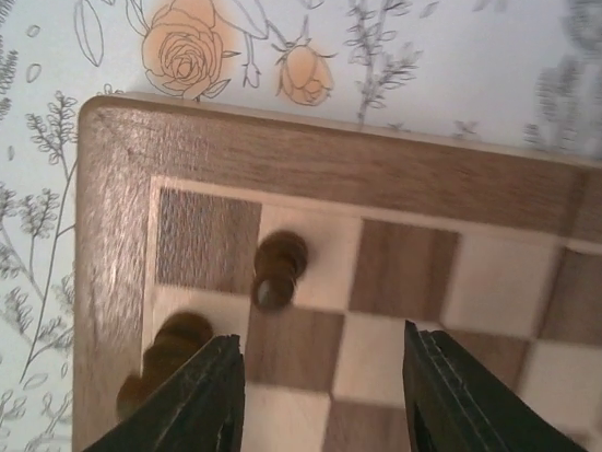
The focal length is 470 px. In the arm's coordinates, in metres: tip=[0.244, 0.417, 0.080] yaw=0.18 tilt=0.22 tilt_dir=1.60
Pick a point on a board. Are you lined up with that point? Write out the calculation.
Board: pixel (506, 248)
Where the gripper would land: (329, 273)
Offset right in the image ≈ 0.052 m
Offset up in the image ≈ 0.007 m
Image right, in the arm's axes = (cos(yaw), sin(yaw)) = (cos(0.18), sin(0.18)) = (0.984, 0.179)
Image up, in the arm's axes = (-sin(yaw), cos(yaw)) = (-0.179, 0.984)
Move = offset right × image right + offset up × image up = 0.052 × (0.984, 0.179) + 0.007 × (-0.179, 0.984) = (0.050, 0.016) m
Goal = tip + move = (0.244, 0.417) + (0.050, 0.016) = (0.294, 0.433) m
Length of the move = √(0.050² + 0.016²) = 0.052 m
Lined up (within 0.02 m)? 0.052 ≥ 0.02, so no
